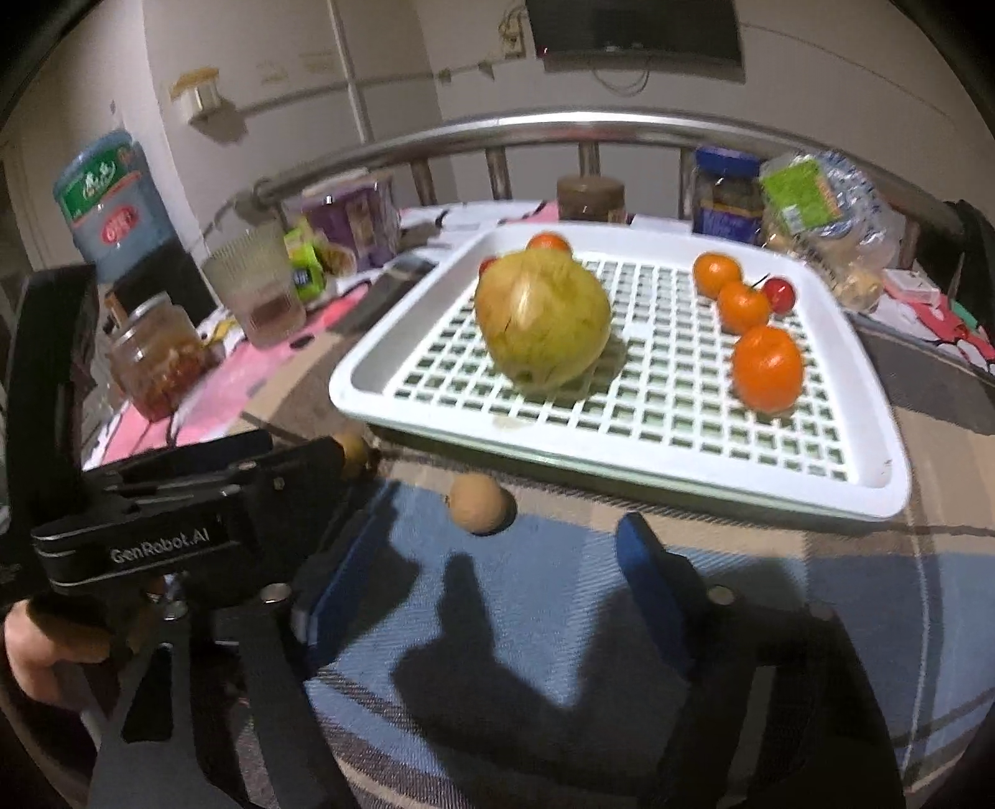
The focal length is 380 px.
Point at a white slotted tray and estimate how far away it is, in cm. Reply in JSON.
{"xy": [654, 414], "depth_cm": 18.4}
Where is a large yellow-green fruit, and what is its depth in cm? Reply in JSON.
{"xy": [544, 313], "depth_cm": 16.2}
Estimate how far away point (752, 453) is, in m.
0.154
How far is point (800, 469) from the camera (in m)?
0.144
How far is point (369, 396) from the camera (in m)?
0.187
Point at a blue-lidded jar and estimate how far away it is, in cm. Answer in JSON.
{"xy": [727, 203], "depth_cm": 24.4}
